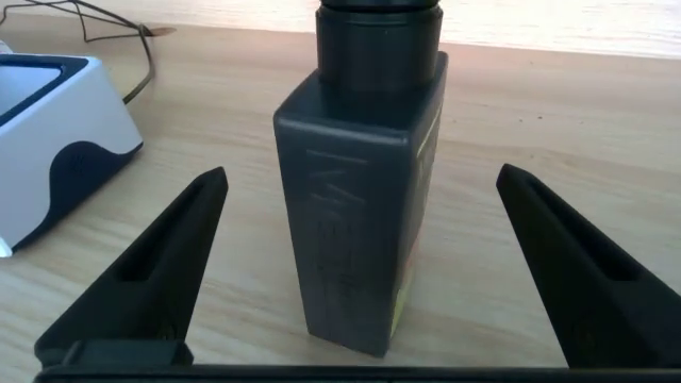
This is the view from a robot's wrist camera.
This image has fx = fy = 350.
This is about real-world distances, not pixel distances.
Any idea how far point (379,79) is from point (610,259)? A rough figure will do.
Close to 7 cm.
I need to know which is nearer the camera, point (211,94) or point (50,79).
Closer: point (50,79)
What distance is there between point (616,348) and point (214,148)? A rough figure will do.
About 23 cm.
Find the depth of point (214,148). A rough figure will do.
The camera is 24 cm from point (214,148).
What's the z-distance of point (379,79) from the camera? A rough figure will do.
8 cm, roughly.
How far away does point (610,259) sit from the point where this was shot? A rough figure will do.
It's roughly 8 cm from the lens.
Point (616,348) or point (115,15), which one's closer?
Point (616,348) is closer to the camera.
